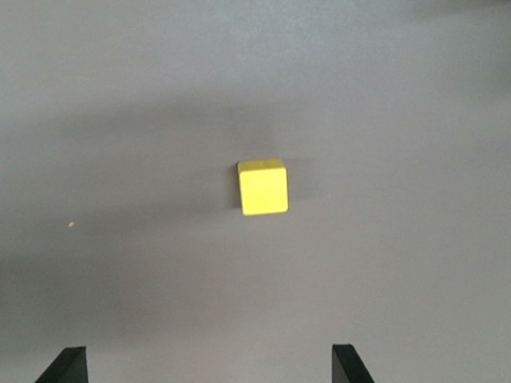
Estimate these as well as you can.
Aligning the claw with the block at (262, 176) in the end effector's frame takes 4.0 centimetres to the right and 5.4 centimetres up.
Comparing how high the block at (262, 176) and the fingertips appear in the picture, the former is higher.
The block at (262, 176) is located 29.5 centimetres from the end effector's fingertips.
